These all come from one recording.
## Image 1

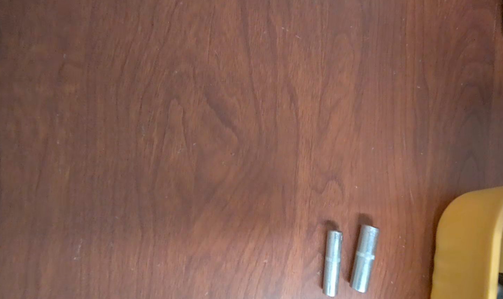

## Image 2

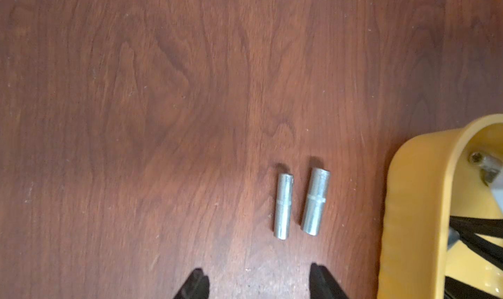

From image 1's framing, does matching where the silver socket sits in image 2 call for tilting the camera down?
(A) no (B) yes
B
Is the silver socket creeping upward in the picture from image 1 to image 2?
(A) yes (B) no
A
